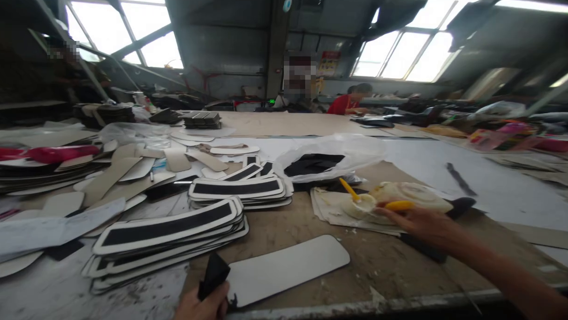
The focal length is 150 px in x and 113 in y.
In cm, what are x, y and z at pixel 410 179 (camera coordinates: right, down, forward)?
(52.1, 11.2, 69.4)

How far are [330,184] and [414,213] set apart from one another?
30.1 cm

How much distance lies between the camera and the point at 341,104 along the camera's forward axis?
2.006 m

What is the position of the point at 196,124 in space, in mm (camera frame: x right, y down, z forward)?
(-618, -331, 960)

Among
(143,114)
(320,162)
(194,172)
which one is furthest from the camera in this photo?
(143,114)

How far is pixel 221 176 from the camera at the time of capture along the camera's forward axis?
0.523 metres

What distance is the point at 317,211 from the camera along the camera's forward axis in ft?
1.426

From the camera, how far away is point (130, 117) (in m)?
0.877

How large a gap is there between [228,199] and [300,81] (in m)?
4.677

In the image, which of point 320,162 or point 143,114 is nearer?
point 320,162

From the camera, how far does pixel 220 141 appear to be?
0.815 meters

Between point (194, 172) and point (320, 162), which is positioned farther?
point (320, 162)

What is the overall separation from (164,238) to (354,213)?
444 mm

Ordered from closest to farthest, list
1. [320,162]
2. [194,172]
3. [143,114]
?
[194,172], [320,162], [143,114]

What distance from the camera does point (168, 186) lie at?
444mm

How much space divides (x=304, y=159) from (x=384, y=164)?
43.9cm

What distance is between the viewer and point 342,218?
1.394ft

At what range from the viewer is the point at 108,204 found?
13.12 inches

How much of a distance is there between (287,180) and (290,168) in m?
0.145

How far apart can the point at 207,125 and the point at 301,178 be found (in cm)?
92.2

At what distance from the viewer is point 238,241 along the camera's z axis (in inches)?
12.46

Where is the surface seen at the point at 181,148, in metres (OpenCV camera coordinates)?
(-0.531, -0.078, 0.692)
